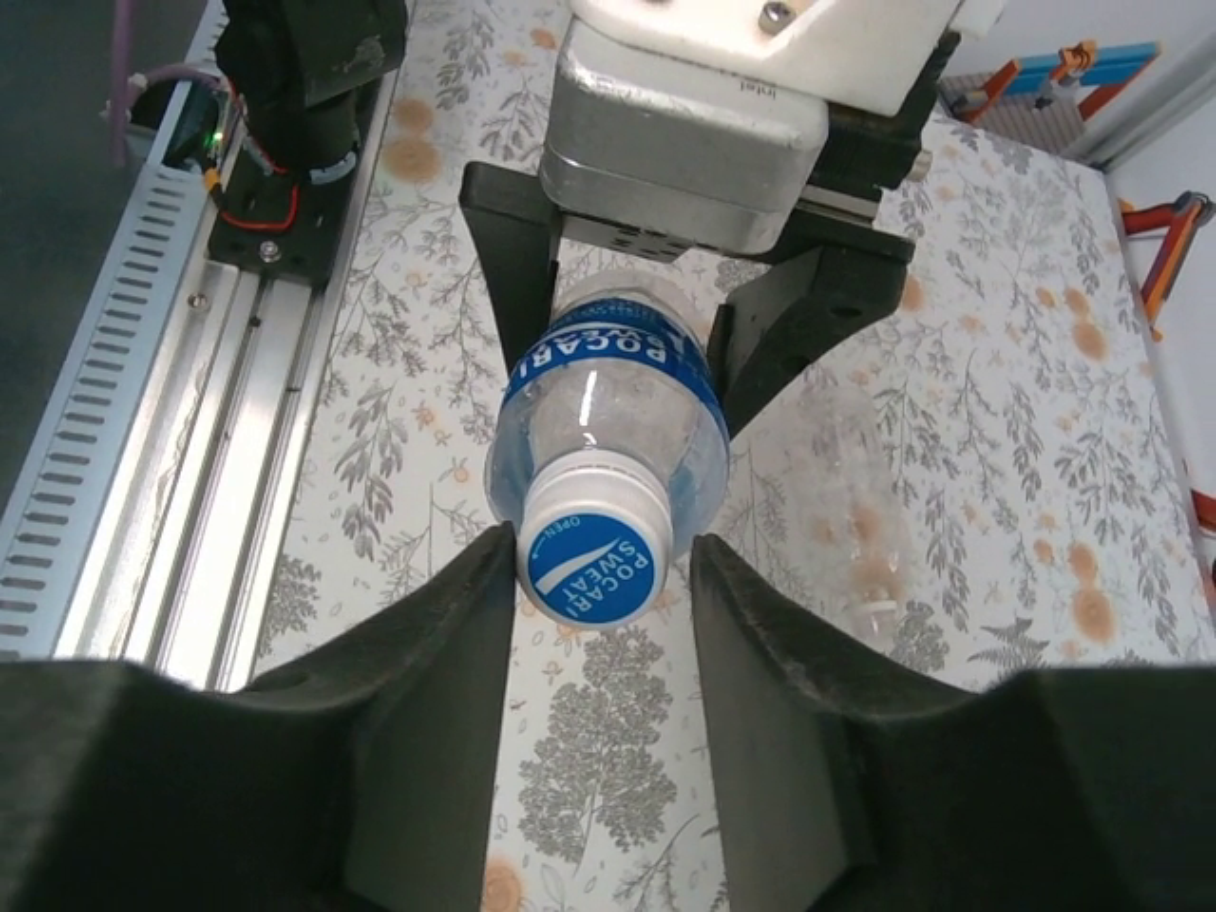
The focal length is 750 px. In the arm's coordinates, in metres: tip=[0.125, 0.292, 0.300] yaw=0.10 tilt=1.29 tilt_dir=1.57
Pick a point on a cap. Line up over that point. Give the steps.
Cap: at (595, 551)
Where the gripper would land: (603, 549)
Gap right in the picture ≈ -0.003 m
Gap up in the picture ≈ -0.004 m
Picture right, in the arm's axes = (cos(yaw), sin(yaw)) = (cos(0.10), sin(0.10)) = (0.995, 0.100)
Picture up, in the arm's axes = (-sin(yaw), cos(yaw)) = (-0.100, 0.995)
Move = gap right × picture right + gap up × picture up = -0.003 × (0.995, 0.100) + (-0.004) × (-0.100, 0.995) = (-0.003, -0.004) m
New position = tip + move = (0.125, 0.292) + (-0.003, -0.004) = (0.122, 0.288) m
Distance to move = √((-0.003)² + (-0.004)²) = 0.005 m
Lined up before moving (within 0.02 m)? 0.005 < 0.02, so yes
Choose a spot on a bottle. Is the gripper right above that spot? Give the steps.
Bottle: at (608, 411)
Where the gripper would land: (603, 549)
Gap right in the picture ≈ 0.003 m
Gap up in the picture ≈ 0.034 m
Picture right, in the arm's axes = (cos(yaw), sin(yaw)) = (cos(0.10), sin(0.10)) = (0.995, 0.100)
Picture up, in the arm's axes = (-sin(yaw), cos(yaw)) = (-0.100, 0.995)
Move = gap right × picture right + gap up × picture up = 0.003 × (0.995, 0.100) + 0.034 × (-0.100, 0.995) = (0.000, 0.034) m
New position = tip + move = (0.125, 0.292) + (0.000, 0.034) = (0.125, 0.326) m
Distance to move = √(0.000² + 0.034²) = 0.034 m
Lined up (within 0.02 m)? 0.034 ≥ 0.02, so no
